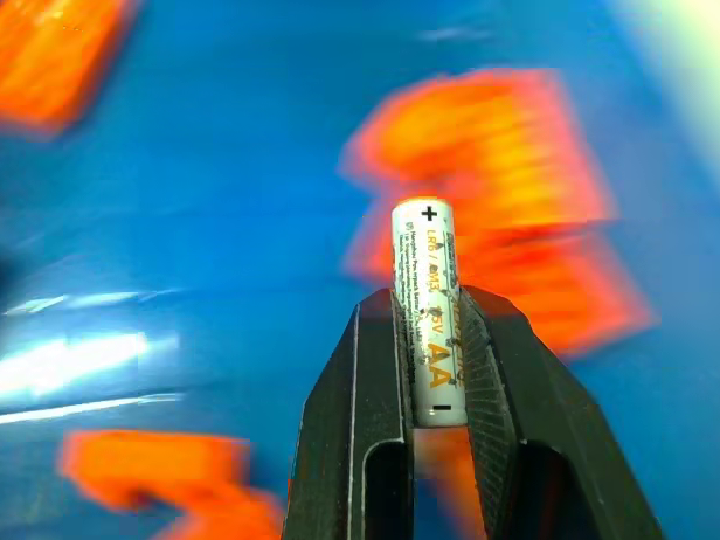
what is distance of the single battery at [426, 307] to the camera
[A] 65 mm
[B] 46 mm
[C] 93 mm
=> C
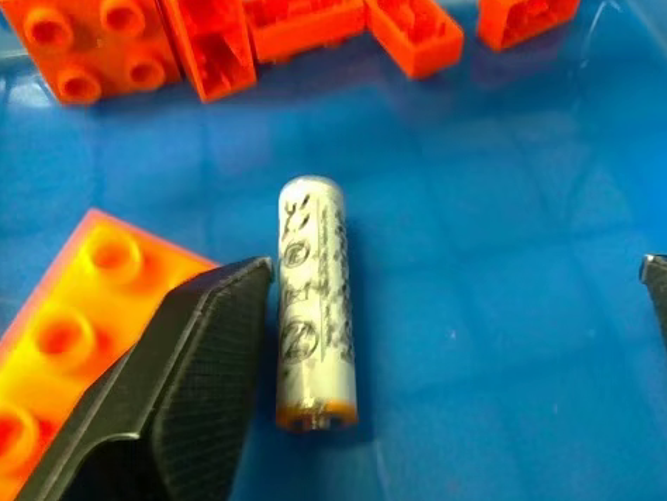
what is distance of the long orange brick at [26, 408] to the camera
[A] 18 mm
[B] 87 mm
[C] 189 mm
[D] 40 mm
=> B
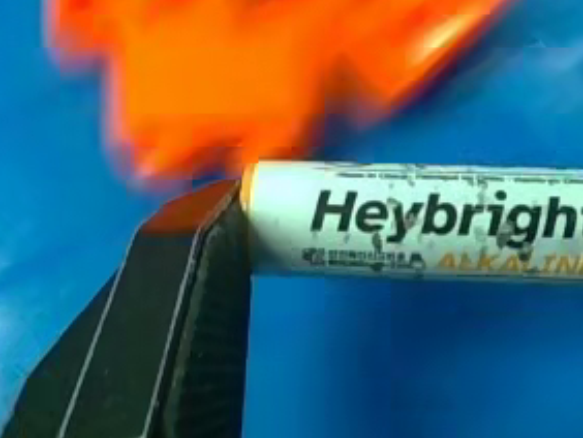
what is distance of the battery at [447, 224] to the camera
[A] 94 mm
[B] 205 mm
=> A
